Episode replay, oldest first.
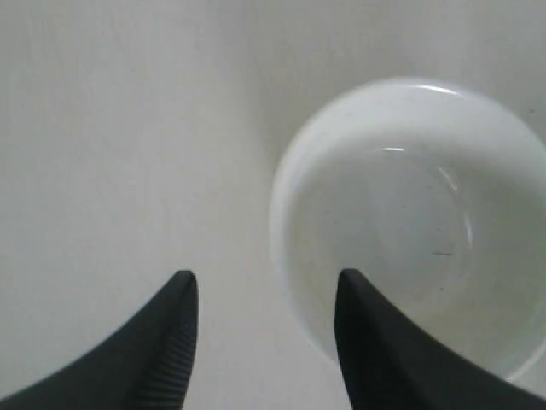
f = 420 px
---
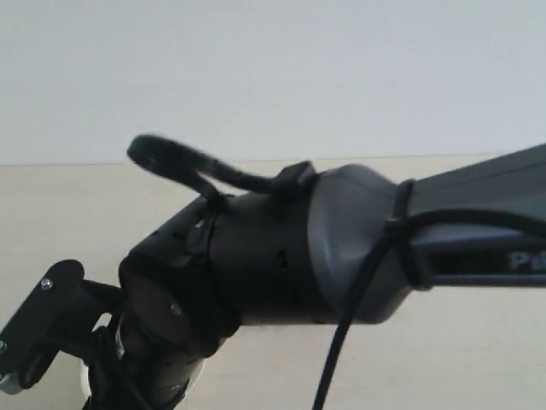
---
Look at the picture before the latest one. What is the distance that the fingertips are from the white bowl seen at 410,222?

Around 11.5 cm

